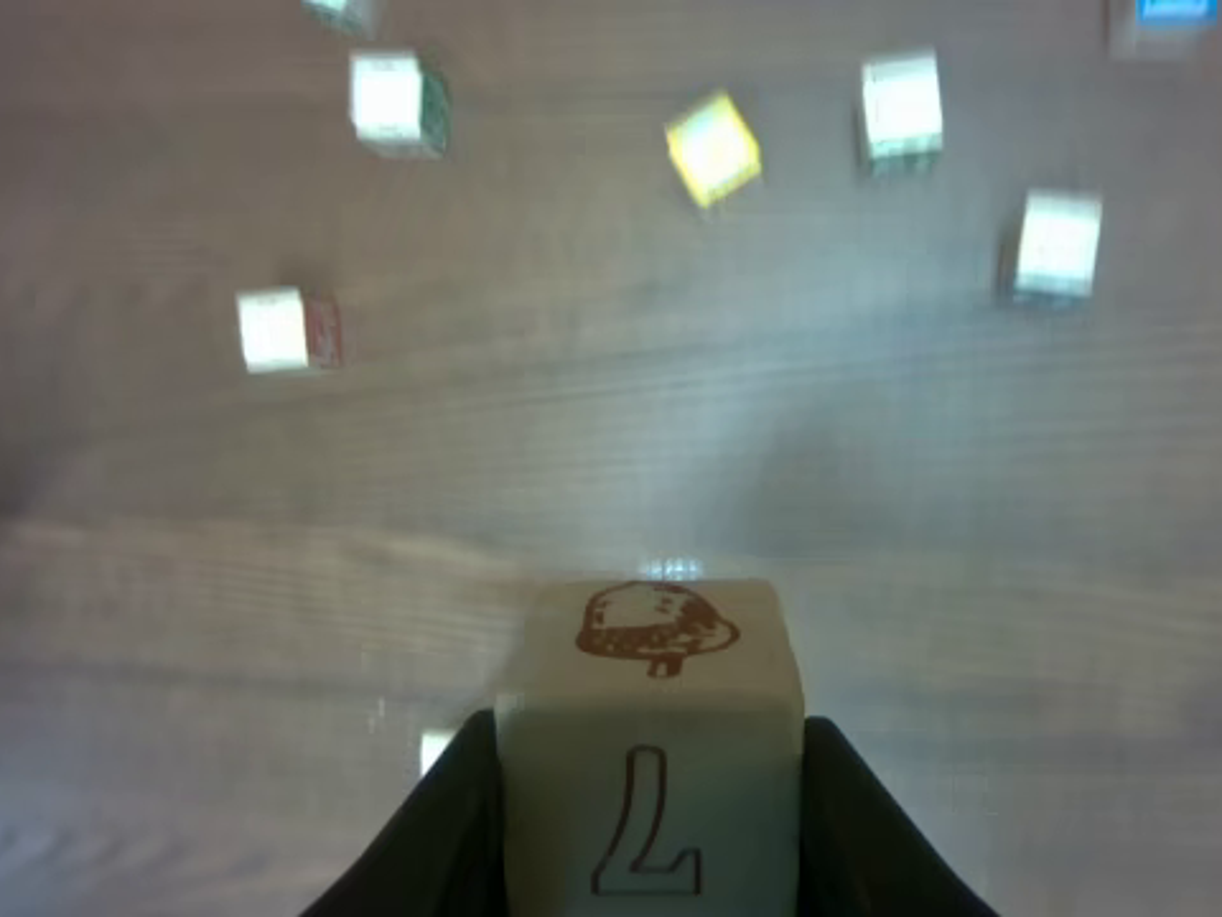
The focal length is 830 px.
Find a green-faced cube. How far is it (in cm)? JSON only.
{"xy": [400, 92], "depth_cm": 35.9}
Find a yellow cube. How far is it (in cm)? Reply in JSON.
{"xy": [714, 141], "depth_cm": 34.0}
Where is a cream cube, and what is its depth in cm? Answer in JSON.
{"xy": [650, 709], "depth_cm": 8.1}
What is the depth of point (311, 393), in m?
0.400
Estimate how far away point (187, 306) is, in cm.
40.8
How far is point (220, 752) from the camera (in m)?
0.411
